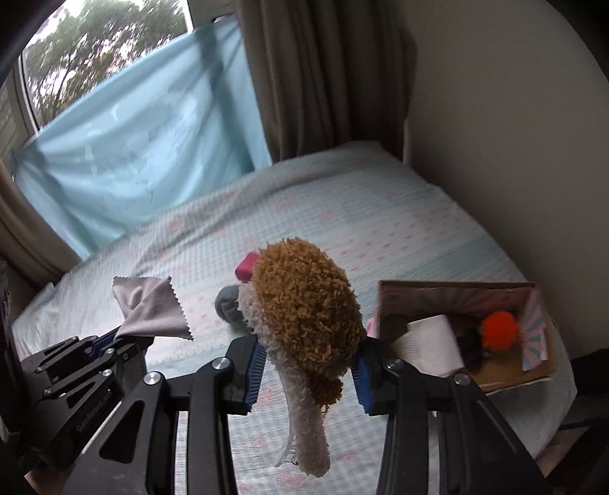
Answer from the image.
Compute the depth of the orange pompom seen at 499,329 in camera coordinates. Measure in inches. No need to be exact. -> I'd estimate 11 in.
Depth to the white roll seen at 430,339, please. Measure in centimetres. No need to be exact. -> Approximately 30 cm.
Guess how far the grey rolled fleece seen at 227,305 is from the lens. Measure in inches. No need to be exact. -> Estimated at 15 in.
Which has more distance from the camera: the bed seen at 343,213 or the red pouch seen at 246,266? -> the bed
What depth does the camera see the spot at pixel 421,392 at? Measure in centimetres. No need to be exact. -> Depth: 6 cm.
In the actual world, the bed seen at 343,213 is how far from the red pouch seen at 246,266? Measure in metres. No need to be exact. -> I get 0.27 m.
